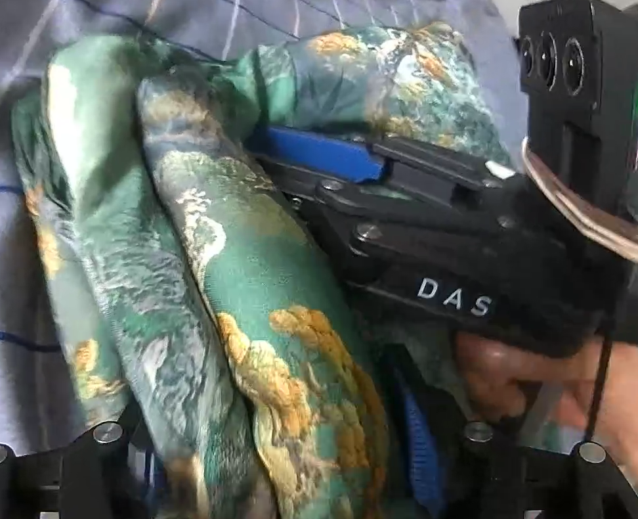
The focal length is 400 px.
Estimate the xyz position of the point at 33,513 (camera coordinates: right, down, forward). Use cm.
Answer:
(-6.0, 5.6, 5.8)

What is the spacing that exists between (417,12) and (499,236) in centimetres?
47.1

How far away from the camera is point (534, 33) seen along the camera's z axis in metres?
0.091

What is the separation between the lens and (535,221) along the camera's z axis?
0.348ft

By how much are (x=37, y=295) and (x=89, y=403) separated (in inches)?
1.95

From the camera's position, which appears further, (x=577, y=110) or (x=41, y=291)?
(x=41, y=291)

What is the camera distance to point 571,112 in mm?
88

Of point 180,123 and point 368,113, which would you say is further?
point 368,113

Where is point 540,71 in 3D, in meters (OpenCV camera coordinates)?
(0.064, -0.052, 0.095)

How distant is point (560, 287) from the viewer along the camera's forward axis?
0.331 feet

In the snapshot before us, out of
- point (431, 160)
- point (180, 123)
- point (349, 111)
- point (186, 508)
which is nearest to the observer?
point (186, 508)

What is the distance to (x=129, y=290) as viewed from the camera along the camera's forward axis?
0.278 ft

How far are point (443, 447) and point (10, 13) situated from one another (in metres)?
0.214

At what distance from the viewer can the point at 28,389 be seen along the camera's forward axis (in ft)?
0.332

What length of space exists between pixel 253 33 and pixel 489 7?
992mm

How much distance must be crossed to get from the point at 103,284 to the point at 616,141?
0.136m

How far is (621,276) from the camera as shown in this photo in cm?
9.9

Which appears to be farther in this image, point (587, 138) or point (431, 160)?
point (431, 160)

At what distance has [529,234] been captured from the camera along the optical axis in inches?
3.90

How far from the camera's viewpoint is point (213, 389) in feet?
0.262

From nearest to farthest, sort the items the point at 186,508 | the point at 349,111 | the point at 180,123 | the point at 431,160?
the point at 186,508, the point at 180,123, the point at 431,160, the point at 349,111

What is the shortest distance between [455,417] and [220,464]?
55 millimetres

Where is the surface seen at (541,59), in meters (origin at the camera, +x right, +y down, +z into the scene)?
(0.064, -0.055, 0.092)
